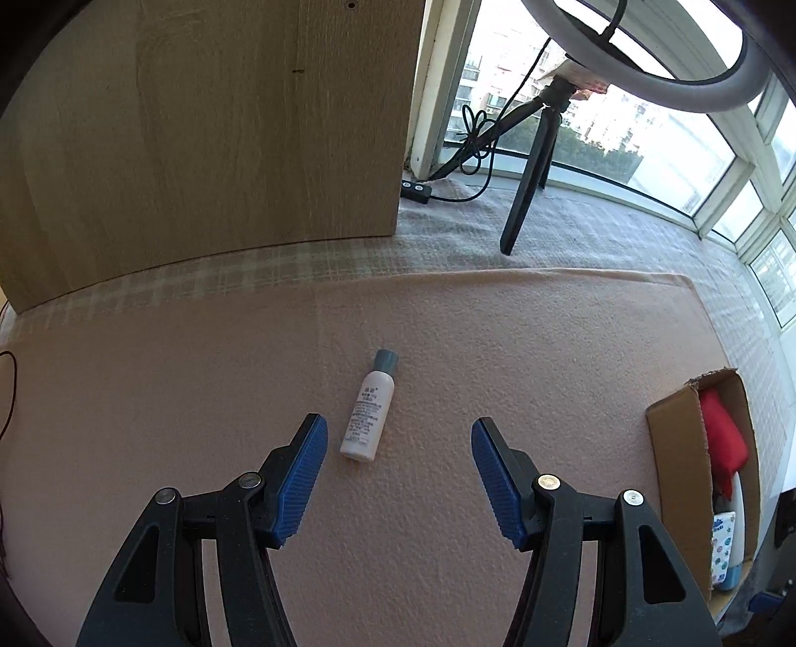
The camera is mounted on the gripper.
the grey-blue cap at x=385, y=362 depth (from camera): 19.5 cm
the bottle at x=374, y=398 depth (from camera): 17.9 cm
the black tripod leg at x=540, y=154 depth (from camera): 24.1 cm
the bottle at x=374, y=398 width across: 2.0 cm
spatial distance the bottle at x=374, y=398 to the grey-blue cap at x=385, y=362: 2.6 cm
